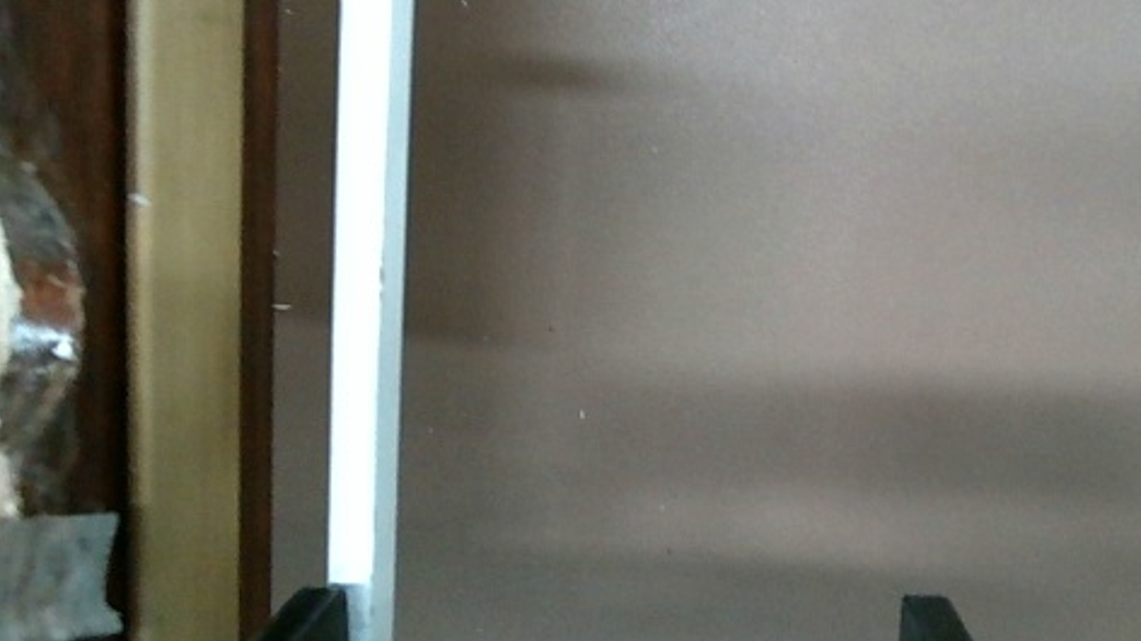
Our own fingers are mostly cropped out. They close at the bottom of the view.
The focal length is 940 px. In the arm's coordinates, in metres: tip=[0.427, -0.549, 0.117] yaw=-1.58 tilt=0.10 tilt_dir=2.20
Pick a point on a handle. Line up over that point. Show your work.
Handle: at (373, 206)
Going straight down, the gripper lands at: (683, 405)
Offset right in the picture ≈ -0.035 m
Offset up in the picture ≈ 0.074 m
Picture right, in the arm's axes = (cos(yaw), sin(yaw)) = (cos(-1.58), sin(-1.58)) = (-0.009, -1.000)
Picture up, in the arm's axes = (-sin(yaw), cos(yaw)) = (1.000, -0.009)
Move = offset right · picture right + offset up · picture up = -0.035 · (-0.009, -1.000) + 0.074 · (1.000, -0.009) = (0.074, 0.034) m
New position = tip + move = (0.427, -0.549) + (0.074, 0.034) = (0.501, -0.515) m
Length of the move = √(0.074² + 0.034²) = 0.081 m
Lined up already (within 0.02 m)? 0.081 ≥ 0.02, so no
